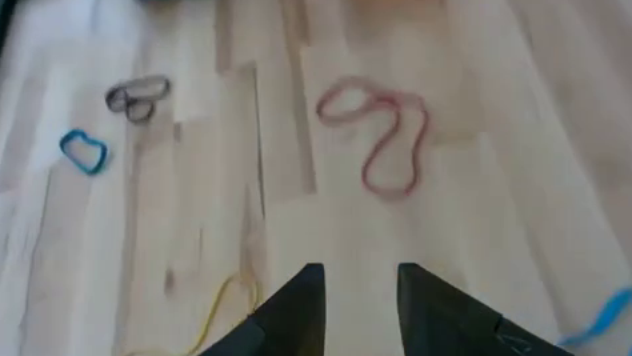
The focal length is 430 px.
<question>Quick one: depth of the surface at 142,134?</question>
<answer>42.3 centimetres.</answer>
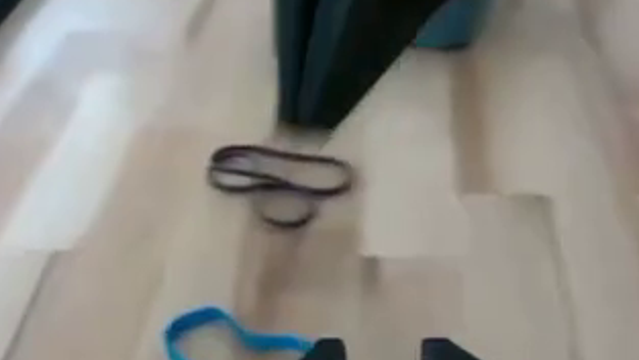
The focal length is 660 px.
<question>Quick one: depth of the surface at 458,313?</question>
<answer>26.7 centimetres.</answer>
